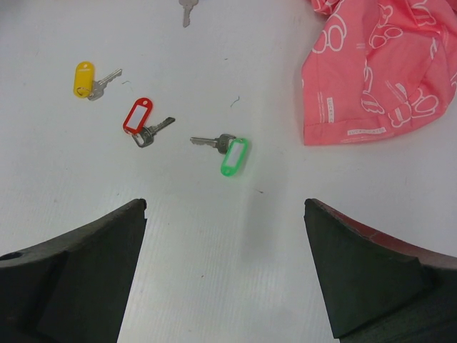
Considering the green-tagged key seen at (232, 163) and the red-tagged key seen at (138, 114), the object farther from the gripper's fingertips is the red-tagged key.
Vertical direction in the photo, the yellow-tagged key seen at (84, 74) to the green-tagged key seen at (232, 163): down.
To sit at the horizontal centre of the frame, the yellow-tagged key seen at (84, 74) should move right.
